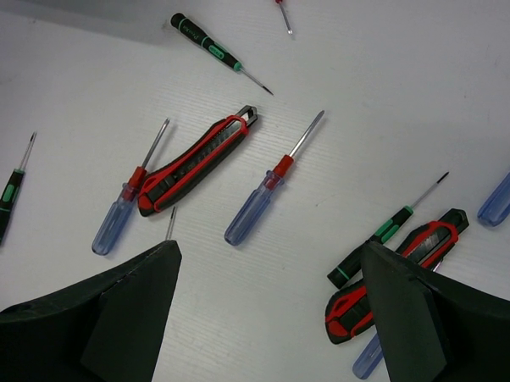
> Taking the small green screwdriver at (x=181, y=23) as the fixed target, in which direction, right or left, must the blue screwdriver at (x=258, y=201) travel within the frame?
Left.
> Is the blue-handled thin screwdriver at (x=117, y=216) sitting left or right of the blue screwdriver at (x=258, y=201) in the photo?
Left.
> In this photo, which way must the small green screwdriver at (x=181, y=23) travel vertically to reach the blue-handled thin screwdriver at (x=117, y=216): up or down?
Down.
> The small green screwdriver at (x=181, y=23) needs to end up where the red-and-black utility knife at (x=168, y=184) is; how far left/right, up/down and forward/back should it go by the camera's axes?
Left by 0.7 centimetres / down by 17.7 centimetres / back by 2.3 centimetres.
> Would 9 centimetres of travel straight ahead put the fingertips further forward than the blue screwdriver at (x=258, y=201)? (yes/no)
No.
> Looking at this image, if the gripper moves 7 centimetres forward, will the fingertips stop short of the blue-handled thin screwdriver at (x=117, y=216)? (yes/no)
Yes.
